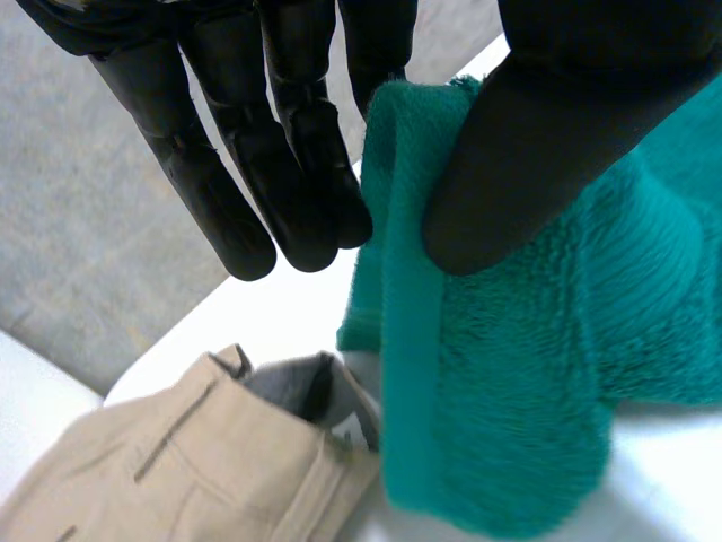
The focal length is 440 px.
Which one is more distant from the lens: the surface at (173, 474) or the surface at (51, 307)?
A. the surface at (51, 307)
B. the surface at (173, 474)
A
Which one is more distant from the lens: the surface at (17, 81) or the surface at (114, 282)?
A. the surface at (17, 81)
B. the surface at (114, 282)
B
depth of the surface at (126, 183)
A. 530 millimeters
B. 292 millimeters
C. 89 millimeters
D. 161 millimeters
A
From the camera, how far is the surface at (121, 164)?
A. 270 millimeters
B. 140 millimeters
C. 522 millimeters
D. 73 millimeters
C
